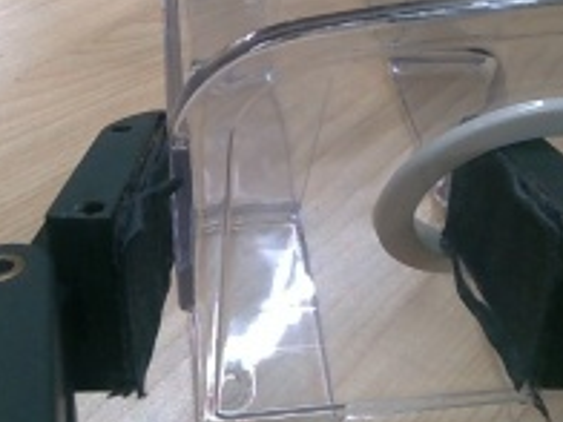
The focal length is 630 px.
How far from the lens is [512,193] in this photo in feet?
0.289

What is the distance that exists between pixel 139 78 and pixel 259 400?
0.147m

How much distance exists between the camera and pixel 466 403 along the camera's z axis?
7.70 inches

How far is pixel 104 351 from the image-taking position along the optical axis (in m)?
0.084

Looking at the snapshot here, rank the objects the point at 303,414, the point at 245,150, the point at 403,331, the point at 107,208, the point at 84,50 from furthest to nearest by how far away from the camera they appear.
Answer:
the point at 84,50
the point at 245,150
the point at 403,331
the point at 303,414
the point at 107,208

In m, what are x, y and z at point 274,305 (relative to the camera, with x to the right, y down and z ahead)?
(-0.002, 0.031, 0.206)

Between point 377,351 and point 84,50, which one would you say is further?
point 84,50

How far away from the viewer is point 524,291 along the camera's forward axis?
0.087 meters

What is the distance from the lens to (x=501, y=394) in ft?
0.651

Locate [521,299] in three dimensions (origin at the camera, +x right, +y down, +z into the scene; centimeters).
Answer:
(3.3, 1.2, 8.8)

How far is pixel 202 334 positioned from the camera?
19.8 cm

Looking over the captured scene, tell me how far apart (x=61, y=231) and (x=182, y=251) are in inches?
1.19

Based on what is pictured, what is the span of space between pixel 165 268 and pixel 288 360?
4.21 inches

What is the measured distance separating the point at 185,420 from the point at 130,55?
0.163 metres

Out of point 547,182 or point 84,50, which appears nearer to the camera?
point 547,182

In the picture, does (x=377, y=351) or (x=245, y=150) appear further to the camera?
(x=245, y=150)

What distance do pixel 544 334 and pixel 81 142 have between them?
0.198 meters

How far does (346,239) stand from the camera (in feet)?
0.737

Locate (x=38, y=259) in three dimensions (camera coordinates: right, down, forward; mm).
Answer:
(-30, 6, 76)

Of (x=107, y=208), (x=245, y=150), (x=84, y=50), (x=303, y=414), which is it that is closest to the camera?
(x=107, y=208)

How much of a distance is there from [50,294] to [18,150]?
183mm

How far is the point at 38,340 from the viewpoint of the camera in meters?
0.064

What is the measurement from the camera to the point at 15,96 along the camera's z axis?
252 mm
